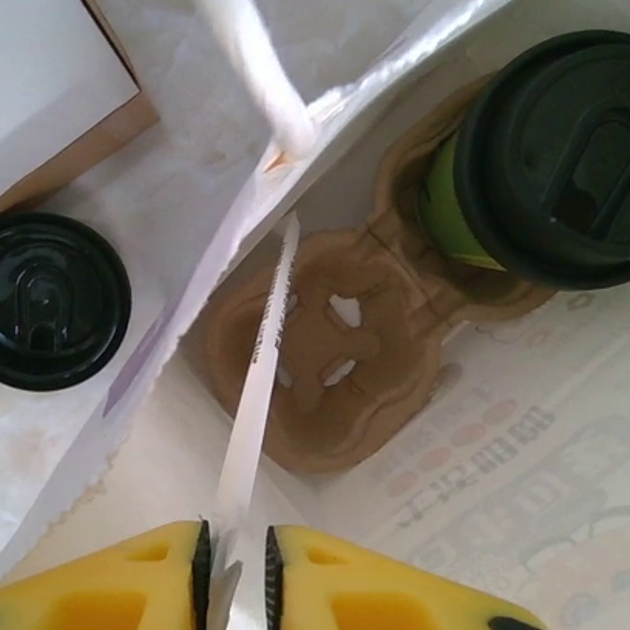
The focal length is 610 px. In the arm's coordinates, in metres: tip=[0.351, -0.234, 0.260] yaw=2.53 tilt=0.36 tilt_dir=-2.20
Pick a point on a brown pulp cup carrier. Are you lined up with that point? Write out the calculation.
Brown pulp cup carrier: at (345, 372)
Going straight down, the gripper lands at: (235, 360)
Offset right in the image ≈ 0.060 m
Offset up in the image ≈ -0.012 m
Image right, in the arm's axes = (cos(yaw), sin(yaw)) = (cos(2.53), sin(2.53)) = (-0.819, 0.574)
Image up, in the arm's axes = (-sin(yaw), cos(yaw)) = (-0.574, -0.819)
Move = offset right × image right + offset up × image up = 0.060 × (-0.819, 0.574) + (-0.012) × (-0.574, -0.819) = (-0.042, 0.044) m
New position = tip + move = (0.351, -0.234) + (-0.042, 0.044) = (0.309, -0.190) m
Length of the move = √((-0.042)² + 0.044²) = 0.061 m
Lined up (within 0.02 m)? 0.061 ≥ 0.02, so no
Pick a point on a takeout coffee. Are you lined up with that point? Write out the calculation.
Takeout coffee: at (584, 158)
Going straight down, the gripper lands at: (235, 360)
Offset right in the image ≈ 0.115 m
Offset up in the image ≈ 0.081 m
Image right, in the arm's axes = (cos(yaw), sin(yaw)) = (cos(2.53), sin(2.53)) = (-0.819, 0.574)
Image up, in the arm's axes = (-sin(yaw), cos(yaw)) = (-0.574, -0.819)
Move = offset right × image right + offset up × image up = 0.115 × (-0.819, 0.574) + 0.081 × (-0.574, -0.819) = (-0.141, 0.000) m
New position = tip + move = (0.351, -0.234) + (-0.141, 0.000) = (0.210, -0.234) m
Length of the move = √((-0.141)² + 0.000²) = 0.141 m
Lined up (within 0.02 m)? 0.141 ≥ 0.02, so no
